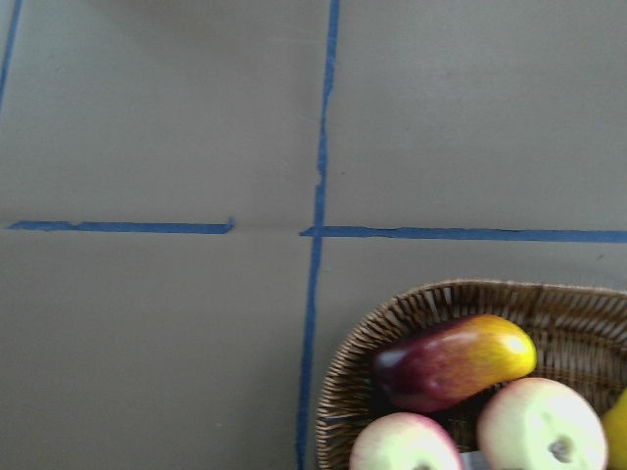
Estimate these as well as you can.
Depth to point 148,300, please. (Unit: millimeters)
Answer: 451 mm.
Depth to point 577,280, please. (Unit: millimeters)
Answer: 380 mm.
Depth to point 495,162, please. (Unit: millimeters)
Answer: 411 mm.
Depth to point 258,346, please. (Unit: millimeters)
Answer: 422 mm.
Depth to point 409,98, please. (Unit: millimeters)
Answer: 438 mm.
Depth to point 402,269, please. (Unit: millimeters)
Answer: 409 mm.
